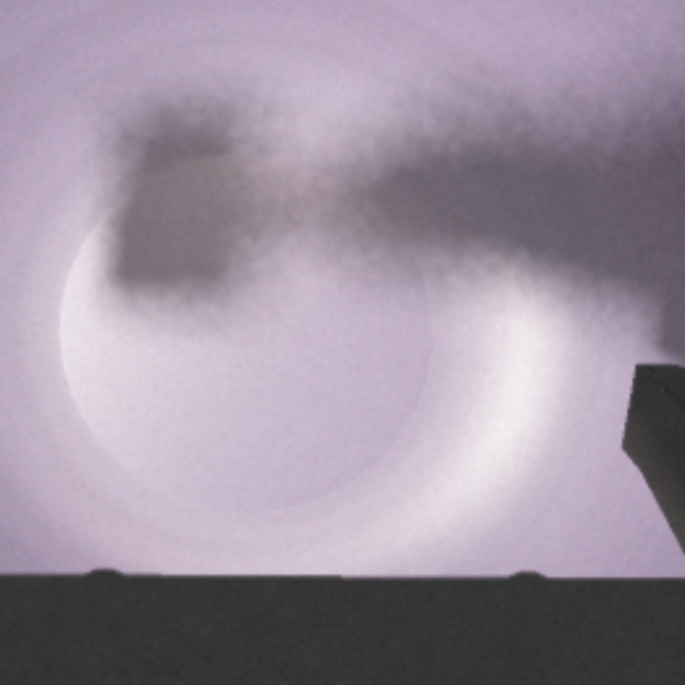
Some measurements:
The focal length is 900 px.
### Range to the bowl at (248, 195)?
Its depth is about 16 cm.

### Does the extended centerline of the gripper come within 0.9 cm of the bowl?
no

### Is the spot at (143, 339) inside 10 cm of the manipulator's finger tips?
yes

